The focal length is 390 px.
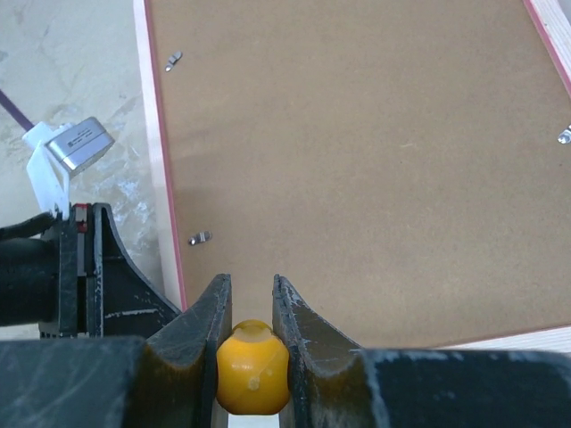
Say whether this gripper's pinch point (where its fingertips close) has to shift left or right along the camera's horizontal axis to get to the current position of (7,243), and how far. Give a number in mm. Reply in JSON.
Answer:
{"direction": "left", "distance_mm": 155}

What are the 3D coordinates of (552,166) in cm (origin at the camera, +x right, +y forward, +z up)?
(17.4, 26.3, 3.1)

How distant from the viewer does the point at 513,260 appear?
10.14 inches

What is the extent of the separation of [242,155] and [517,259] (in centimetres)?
21.4

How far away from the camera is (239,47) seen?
0.355 metres

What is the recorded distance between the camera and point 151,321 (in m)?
0.247

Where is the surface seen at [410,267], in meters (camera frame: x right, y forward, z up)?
(0.086, 0.273, -0.037)

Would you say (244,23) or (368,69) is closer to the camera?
(368,69)

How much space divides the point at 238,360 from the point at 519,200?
0.813 feet

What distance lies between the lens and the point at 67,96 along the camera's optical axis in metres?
0.423

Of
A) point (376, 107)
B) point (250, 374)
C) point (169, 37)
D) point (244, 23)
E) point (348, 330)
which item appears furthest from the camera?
point (169, 37)

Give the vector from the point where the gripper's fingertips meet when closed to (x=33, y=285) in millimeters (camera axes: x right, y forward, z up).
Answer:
(-136, 68, -14)

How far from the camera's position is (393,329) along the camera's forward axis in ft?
0.886

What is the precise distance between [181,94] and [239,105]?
0.212 ft

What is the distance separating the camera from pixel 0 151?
43.7cm

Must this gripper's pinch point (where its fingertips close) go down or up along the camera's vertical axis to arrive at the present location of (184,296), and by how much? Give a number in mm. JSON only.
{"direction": "down", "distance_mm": 40}

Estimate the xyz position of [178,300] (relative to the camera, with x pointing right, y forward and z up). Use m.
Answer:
(-0.088, 0.314, -0.071)

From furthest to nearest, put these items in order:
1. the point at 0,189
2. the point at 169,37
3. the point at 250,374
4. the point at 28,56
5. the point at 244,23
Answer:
the point at 28,56 > the point at 0,189 > the point at 169,37 > the point at 244,23 > the point at 250,374

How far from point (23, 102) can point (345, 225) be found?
41.5 cm

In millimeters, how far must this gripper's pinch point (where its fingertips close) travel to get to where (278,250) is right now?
155

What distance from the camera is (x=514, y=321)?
25.5 centimetres

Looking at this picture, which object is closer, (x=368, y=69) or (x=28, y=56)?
(x=368, y=69)

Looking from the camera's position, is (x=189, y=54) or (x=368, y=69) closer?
(x=368, y=69)

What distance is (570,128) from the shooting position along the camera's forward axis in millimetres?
267

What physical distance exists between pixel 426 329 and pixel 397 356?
0.254m

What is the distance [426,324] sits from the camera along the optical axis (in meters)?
0.265

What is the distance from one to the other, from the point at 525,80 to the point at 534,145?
49mm
